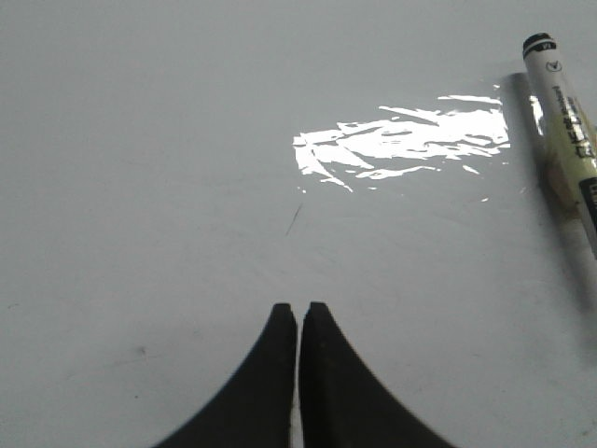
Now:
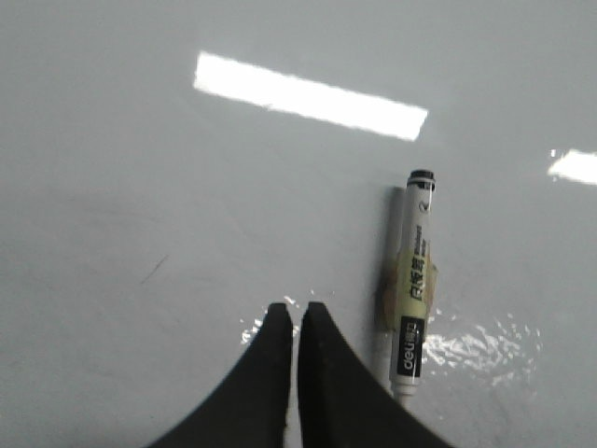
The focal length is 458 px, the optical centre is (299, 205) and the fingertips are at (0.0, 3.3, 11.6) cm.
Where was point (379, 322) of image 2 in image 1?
[556, 212]
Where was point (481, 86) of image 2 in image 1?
out of view
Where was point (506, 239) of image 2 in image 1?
out of view
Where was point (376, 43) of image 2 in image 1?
out of view
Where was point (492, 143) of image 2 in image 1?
out of view
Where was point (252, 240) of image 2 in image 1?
[378, 168]
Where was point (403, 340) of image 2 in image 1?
[592, 206]
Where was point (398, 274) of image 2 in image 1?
[555, 145]
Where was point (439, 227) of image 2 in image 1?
[584, 79]
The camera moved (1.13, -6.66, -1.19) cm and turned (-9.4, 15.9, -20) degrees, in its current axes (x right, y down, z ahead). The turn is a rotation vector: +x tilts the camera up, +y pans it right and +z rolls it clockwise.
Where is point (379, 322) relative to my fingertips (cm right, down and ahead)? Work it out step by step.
Match in image 1: (556, 212)
Lens distortion: small
With the camera's turn undone = (556, 212) rotated by (9.4, -15.9, 20) degrees = (406, 199)
Shift in y = 199 - 322 = -123 px
Pixels from centre = 199 - 205 = -6 px
Depth = (focal length * move down - pixels from centre * move ahead) / shift = (458 * (-6.66) - (-6) * (-1.19)) / (-123) = (-3050.28 - 7.14) / (-123) = -3057.42 / (-123) = 24.9 cm
Right of the camera = (x - centre x) * depth / focal length = (379 - 299) * 24.9 / 458 = 4.3 cm
Down from the camera = (y - centre y) * depth / focal length = (322 - 205) * 24.9 / 458 = 6.4 cm
From the fingertips = (right, down, depth) - fingertips = (4.3, 6.4, 24.9) - (0.0, 3.3, 11.6) = (4.3, 3.1, 13.3) cm
Between the fingers? no
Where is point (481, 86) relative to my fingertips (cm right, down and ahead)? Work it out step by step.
Match in image 1: out of view, so can't triangulate
Depth by eye ~ 30.4 cm
Right of the camera = (x - centre x) * depth / focal length = (481 - 299) * 30.4 / 458 = 12.1 cm
Down from the camera = (y - centre y) * depth / focal length = (86 - 205) * 30.4 / 458 = -7.9 cm
From the fingertips = (right, down, depth) - fingertips = (12.1, -7.9, 30.4) - (0.0, 3.3, 11.6) = (12.1, -11.2, 18.8) cm
Between the fingers? no
